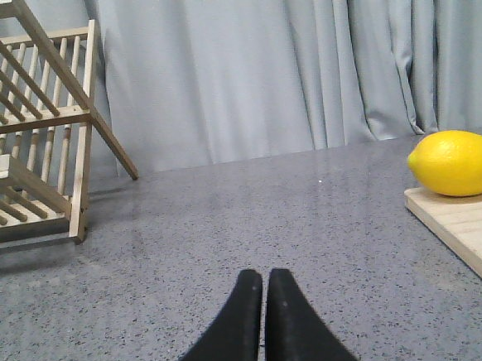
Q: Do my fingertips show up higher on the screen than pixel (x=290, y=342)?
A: yes
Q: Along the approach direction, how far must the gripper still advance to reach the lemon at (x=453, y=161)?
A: 25.8 cm
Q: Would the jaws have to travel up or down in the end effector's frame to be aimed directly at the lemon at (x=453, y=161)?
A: down
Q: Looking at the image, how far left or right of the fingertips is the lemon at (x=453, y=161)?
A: right by 17.5 cm
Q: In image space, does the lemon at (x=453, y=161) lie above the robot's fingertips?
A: yes
